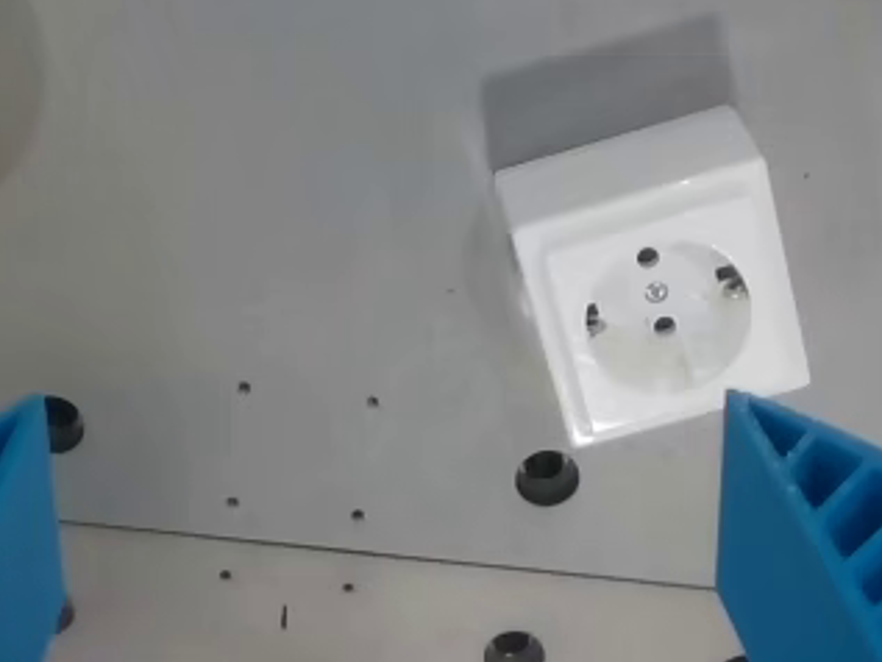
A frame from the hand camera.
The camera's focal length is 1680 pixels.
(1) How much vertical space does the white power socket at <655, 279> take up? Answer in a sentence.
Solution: The white power socket at <655, 279> rises 51 mm from the table.
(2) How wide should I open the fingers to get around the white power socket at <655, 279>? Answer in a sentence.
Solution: The real width of the white power socket at <655, 279> is roughly 62 mm.
